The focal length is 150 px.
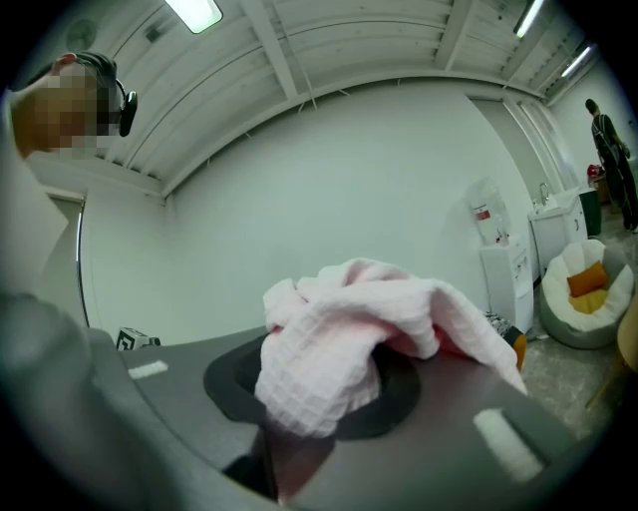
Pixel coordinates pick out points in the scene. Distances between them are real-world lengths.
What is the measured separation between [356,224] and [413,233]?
483 millimetres

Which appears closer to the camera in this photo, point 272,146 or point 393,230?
point 393,230

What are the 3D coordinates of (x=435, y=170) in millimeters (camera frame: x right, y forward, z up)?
(1085, 1071, 773)

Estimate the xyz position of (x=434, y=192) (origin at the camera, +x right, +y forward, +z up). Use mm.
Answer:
(1027, 1075, 545)

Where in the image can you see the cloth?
(349,320)

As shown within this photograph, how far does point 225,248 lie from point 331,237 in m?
1.071

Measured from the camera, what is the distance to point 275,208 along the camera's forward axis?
52.38 inches

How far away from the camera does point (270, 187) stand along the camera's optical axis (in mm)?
1353

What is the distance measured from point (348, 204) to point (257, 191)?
35.14 inches

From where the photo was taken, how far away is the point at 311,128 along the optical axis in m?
1.318

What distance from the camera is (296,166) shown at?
1.321 m

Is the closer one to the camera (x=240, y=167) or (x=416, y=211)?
(x=416, y=211)

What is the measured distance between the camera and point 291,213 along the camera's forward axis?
130.2 centimetres

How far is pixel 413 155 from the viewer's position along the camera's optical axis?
44.00 inches

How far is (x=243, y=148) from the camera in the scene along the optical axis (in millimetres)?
1456

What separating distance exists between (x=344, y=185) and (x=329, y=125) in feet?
2.456

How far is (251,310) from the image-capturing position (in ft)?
4.287
